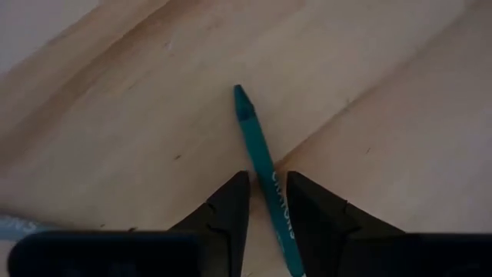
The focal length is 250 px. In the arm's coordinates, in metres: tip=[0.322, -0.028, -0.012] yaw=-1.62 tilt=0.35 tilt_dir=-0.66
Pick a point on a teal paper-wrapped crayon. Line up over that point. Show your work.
Teal paper-wrapped crayon: pixel (264, 173)
Where the gripper would land: (270, 184)
Error right in the picture: about -0.004 m
Error up in the picture: about 0.005 m
Picture right, in the arm's axes = (cos(yaw), sin(yaw)) = (cos(-1.62), sin(-1.62)) = (-0.049, -0.999)
Picture up, in the arm's axes = (-sin(yaw), cos(yaw)) = (0.999, -0.049)
Move = error right * picture right + error up * picture up = -0.004 * (-0.049, -0.999) + 0.005 * (0.999, -0.049) = (0.005, 0.004) m
Goal = tip + move = (0.322, -0.028) + (0.005, 0.004) = (0.327, -0.024) m
Distance to move = sqrt(0.005^2 + 0.004^2) = 0.006 m
Lined up to begin with (within 0.02 m)? 0.006 < 0.02, so yes
